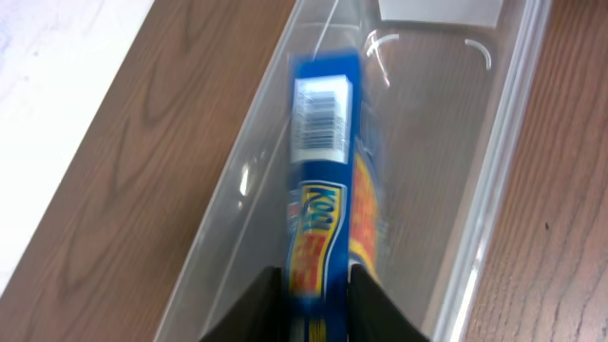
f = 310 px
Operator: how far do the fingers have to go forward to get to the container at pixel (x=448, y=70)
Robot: Still 7.4 inches.
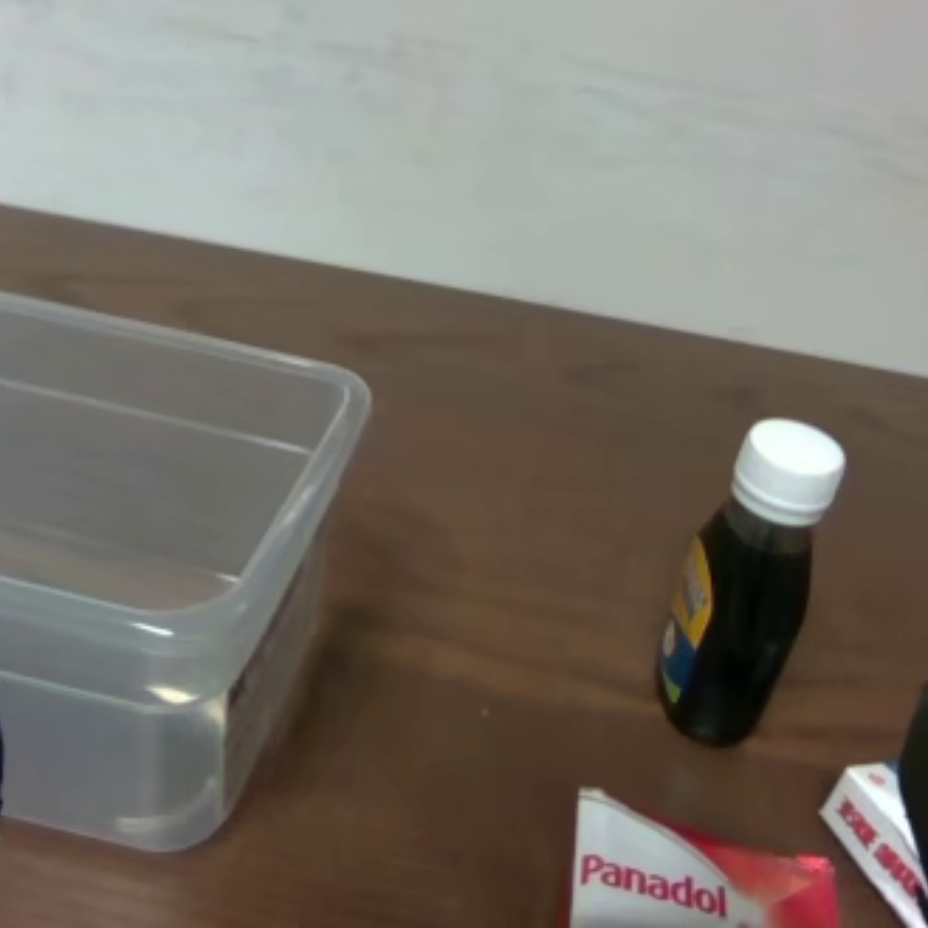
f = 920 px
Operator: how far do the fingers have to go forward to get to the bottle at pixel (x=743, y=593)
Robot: Still 6.6 inches.
